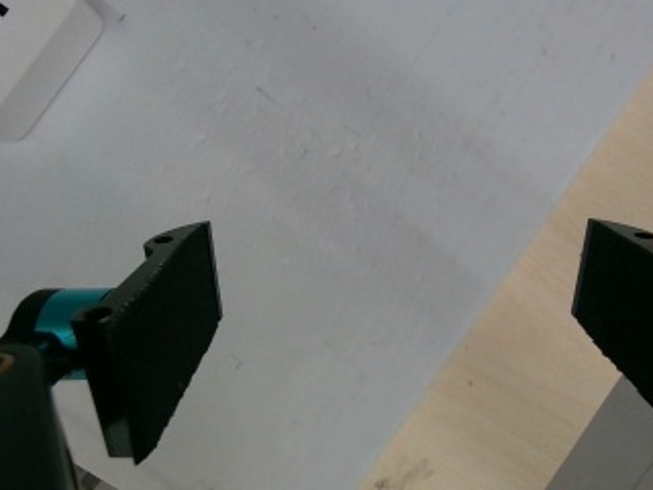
distance camera to the spot at pixel (645, 423): 38.6 inches.
which nearer the spot at pixel (625, 278) or the spot at pixel (47, 207): The spot at pixel (625, 278).
nearest to cam (the spot at pixel (403, 225)|the spot at pixel (615, 319)): The spot at pixel (615, 319).
the spot at pixel (382, 446) depth estimate: 10.5 inches.
the spot at pixel (135, 141) range from camera: 10.1 inches.
